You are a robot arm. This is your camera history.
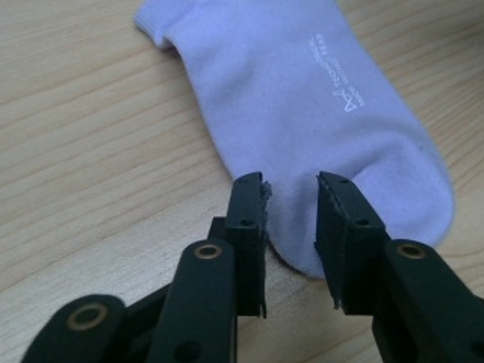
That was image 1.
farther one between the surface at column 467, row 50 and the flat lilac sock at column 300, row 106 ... The surface at column 467, row 50
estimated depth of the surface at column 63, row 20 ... 15.9 centimetres
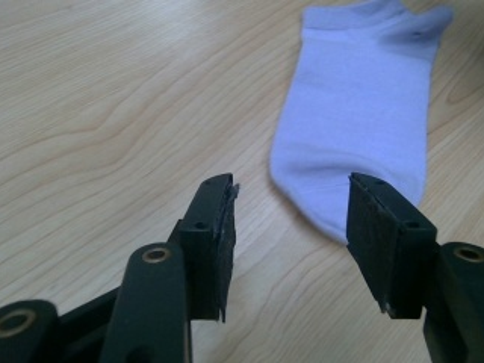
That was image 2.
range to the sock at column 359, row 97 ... 19.0 centimetres
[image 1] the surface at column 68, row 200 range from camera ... 12.4 centimetres
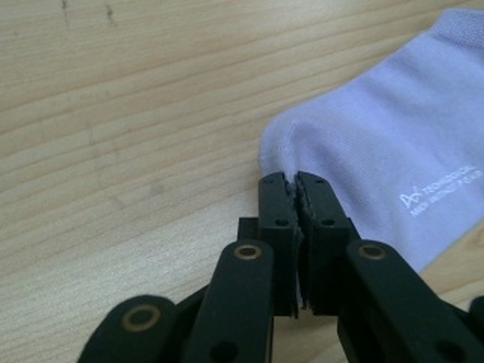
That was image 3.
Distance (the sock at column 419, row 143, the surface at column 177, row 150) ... 10.5 centimetres
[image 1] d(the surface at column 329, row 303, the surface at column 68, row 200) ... 10.0 centimetres
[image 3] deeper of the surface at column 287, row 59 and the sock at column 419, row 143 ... The surface at column 287, row 59
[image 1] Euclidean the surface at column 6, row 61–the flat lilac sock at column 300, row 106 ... 13.2 centimetres
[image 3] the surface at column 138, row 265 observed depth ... 12.4 centimetres
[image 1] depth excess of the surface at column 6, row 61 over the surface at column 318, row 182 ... 5.5 centimetres
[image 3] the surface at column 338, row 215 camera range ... 7.7 centimetres
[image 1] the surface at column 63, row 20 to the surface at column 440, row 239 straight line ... 18.6 centimetres
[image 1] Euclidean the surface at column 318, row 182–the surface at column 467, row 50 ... 12.0 centimetres
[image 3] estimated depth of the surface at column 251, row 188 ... 13.7 centimetres
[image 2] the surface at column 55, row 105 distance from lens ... 18.4 centimetres
